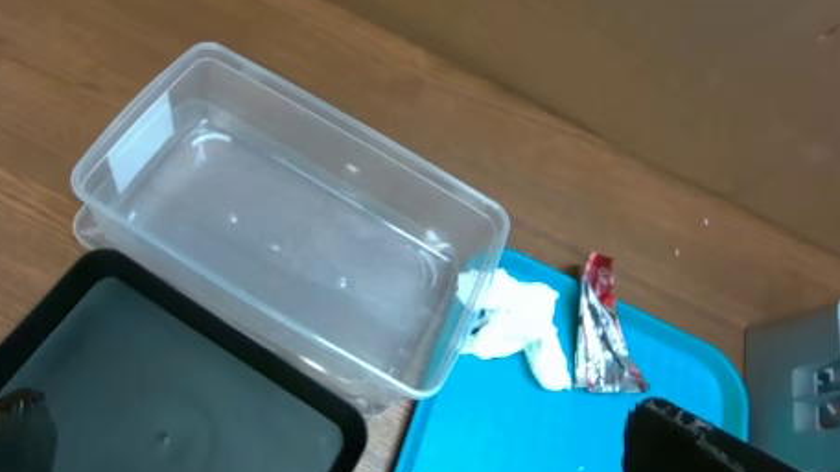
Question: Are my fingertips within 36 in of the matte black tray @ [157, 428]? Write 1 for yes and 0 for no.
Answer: 1

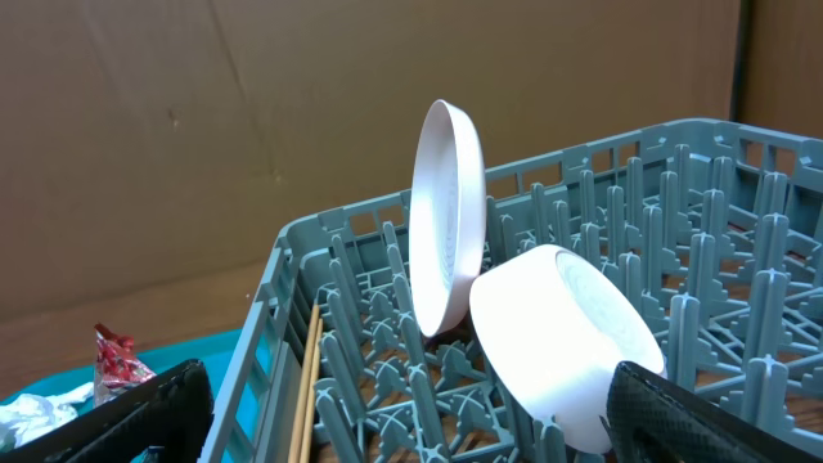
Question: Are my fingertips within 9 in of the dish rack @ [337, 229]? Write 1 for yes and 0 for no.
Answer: 0

